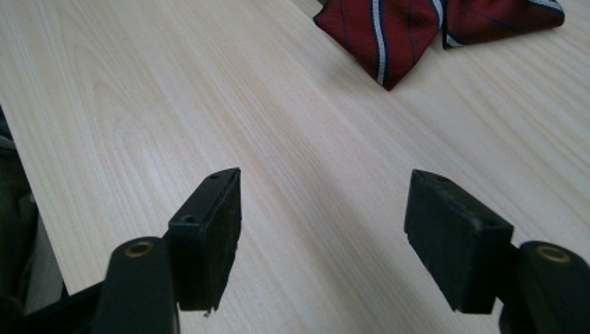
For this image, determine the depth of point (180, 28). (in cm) 21.9 cm
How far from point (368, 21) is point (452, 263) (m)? 0.139 m
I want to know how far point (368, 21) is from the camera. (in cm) 16.7 cm
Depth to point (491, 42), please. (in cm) 18.2 cm
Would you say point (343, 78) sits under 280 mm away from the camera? yes
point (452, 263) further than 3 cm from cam yes
